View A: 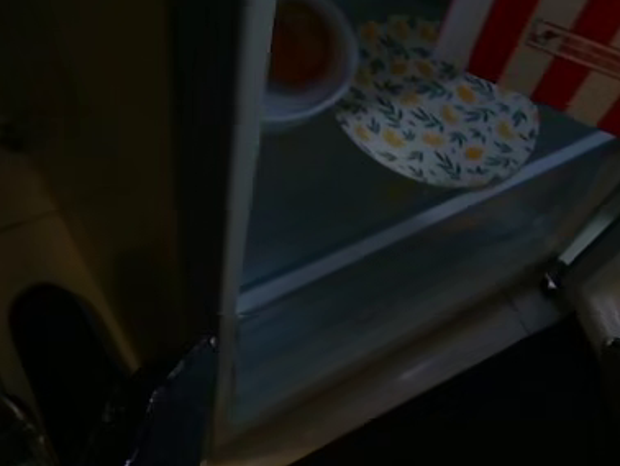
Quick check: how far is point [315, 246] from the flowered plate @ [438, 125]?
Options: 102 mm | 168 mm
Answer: 168 mm
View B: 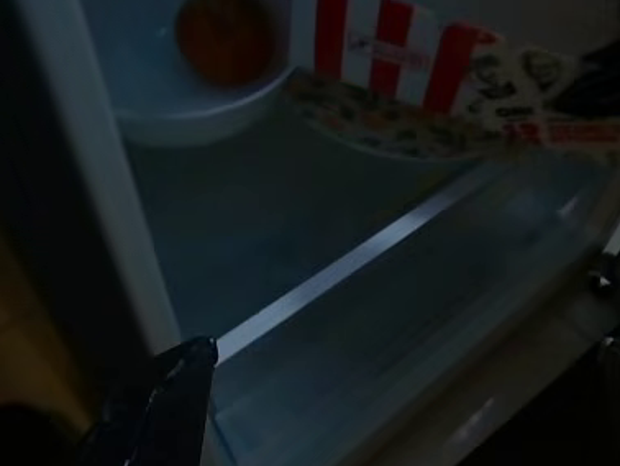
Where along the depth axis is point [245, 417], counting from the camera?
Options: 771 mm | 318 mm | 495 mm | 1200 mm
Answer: 495 mm
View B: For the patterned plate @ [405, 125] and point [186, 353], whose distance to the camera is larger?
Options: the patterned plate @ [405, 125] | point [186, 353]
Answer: the patterned plate @ [405, 125]
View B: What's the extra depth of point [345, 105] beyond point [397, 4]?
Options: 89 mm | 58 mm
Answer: 89 mm
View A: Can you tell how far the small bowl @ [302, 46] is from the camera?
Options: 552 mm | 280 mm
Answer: 552 mm
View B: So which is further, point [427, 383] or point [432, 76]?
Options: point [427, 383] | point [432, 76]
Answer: point [427, 383]
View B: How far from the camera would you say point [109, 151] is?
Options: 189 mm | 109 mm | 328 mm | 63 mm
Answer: 189 mm
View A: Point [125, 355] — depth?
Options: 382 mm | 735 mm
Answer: 735 mm
